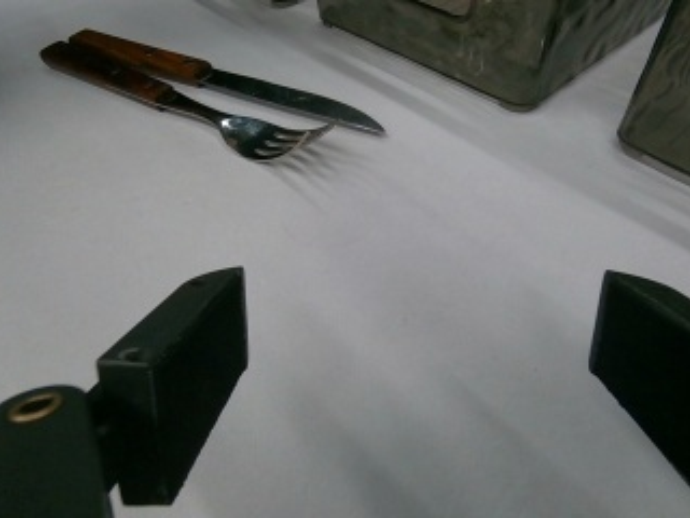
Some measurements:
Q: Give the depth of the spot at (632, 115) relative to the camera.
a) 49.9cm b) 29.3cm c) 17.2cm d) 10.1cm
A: c
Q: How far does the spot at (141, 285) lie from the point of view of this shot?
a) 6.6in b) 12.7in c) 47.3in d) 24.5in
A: a
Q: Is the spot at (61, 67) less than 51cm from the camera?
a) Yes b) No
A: a
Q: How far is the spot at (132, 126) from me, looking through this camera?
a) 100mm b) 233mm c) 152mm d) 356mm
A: b
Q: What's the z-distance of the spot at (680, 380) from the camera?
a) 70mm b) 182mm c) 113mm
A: a
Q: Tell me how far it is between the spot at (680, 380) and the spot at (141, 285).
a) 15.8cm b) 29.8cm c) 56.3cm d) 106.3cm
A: a
